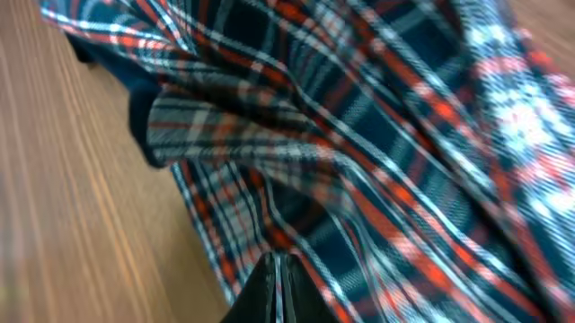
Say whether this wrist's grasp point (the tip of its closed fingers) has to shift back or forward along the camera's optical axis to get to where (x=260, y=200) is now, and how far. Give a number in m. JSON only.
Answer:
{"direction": "forward", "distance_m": 0.071}

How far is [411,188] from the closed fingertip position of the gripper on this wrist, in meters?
0.076

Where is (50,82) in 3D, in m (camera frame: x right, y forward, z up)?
(-0.210, 0.259, 0.070)

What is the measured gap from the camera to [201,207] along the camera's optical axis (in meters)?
0.182

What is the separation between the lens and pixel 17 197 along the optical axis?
0.242 m

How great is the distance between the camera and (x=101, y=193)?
0.703 feet

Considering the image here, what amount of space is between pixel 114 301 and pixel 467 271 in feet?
0.688

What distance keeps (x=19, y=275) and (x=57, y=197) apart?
66mm

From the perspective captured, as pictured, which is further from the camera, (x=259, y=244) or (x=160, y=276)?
(x=160, y=276)

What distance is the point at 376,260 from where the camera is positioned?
13.5 cm

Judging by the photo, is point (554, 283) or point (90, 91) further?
point (90, 91)

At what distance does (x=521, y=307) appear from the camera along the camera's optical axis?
123 millimetres

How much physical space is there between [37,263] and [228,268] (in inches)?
6.54

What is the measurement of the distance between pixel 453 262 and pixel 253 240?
99 millimetres

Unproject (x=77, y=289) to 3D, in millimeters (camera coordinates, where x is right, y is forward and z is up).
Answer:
(-146, 204, -91)

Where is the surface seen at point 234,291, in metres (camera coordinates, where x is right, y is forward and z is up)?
(-0.029, 0.164, -0.074)

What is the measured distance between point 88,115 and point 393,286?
0.826 feet

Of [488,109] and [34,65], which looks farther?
[34,65]

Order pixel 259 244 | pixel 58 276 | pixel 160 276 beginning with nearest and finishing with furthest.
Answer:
pixel 259 244 → pixel 160 276 → pixel 58 276

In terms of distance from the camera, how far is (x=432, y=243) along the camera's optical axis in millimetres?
132

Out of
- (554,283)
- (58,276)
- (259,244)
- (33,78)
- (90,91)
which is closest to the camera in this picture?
(554,283)

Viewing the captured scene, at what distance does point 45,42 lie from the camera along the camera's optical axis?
0.897 ft

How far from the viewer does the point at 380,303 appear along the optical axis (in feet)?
0.442

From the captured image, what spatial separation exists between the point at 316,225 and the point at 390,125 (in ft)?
0.204

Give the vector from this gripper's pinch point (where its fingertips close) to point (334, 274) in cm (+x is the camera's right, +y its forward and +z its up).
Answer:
(2.5, 4.8, -2.2)

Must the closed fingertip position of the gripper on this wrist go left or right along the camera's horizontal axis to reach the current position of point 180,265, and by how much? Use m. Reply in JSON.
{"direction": "left", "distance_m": 0.066}

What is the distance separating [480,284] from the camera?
0.417 feet
